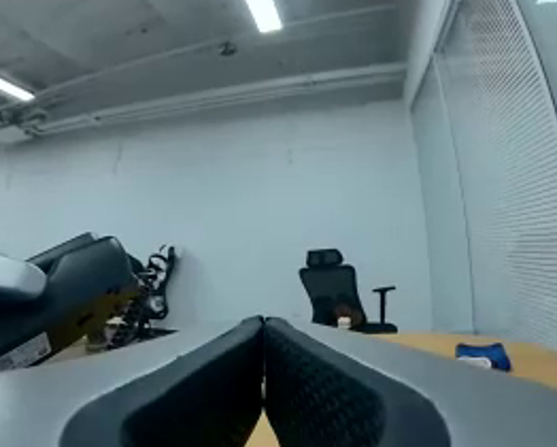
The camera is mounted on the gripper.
Operator: Is the spot at pixel (203, 224) less than 26 ft away from where the picture was taken?
Robot: yes
Operator: Checking: how far is the spot at pixel (20, 162) from my camera right now?
Robot: That's 14.1 ft.
Operator: What distance separates the spot at pixel (385, 218) from the camera?
Robot: I'd estimate 10.4 ft.
Operator: The spot at pixel (120, 139) and the spot at pixel (47, 24): which one is nearer to the camera?
Robot: The spot at pixel (47, 24), I think.
